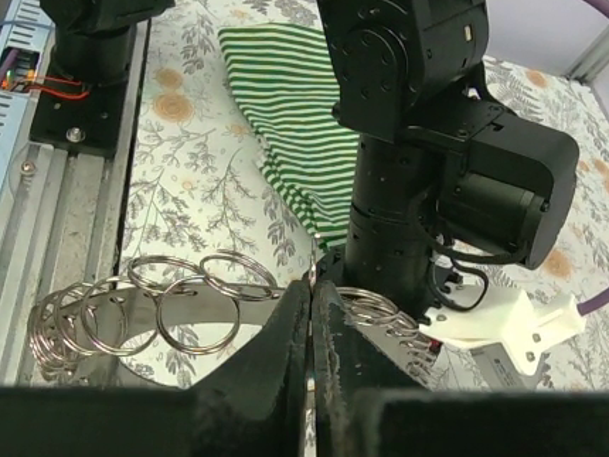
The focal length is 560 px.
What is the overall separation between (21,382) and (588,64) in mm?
970

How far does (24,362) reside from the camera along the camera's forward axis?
372 millimetres

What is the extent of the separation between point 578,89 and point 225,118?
2.073 ft

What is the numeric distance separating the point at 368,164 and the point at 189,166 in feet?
0.84

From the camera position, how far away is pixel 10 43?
0.52 meters

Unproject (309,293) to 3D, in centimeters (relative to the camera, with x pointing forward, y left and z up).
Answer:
(13.6, -0.1, -1.6)

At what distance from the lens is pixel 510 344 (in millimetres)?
315

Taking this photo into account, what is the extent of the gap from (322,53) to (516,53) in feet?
1.46

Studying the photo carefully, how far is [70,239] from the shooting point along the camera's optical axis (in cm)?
43.2

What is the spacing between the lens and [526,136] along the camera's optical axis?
0.26m

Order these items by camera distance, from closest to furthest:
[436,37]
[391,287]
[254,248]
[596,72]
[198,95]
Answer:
[436,37]
[391,287]
[254,248]
[198,95]
[596,72]

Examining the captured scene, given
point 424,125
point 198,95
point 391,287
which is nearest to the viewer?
point 424,125

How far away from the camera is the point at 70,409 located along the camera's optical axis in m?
0.03

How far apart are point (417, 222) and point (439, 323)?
72mm

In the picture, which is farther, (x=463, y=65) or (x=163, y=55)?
(x=163, y=55)

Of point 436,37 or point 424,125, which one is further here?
point 424,125

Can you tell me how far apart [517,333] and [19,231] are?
0.36 metres

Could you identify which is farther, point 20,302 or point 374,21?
point 20,302

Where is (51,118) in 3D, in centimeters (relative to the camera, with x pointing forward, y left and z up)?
(47.8, 21.7, 9.5)

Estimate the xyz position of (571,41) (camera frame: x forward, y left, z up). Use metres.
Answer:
(0.915, -0.450, 0.315)

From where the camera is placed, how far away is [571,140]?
10.46 inches

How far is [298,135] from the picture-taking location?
0.57 meters

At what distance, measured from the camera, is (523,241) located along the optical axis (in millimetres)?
265
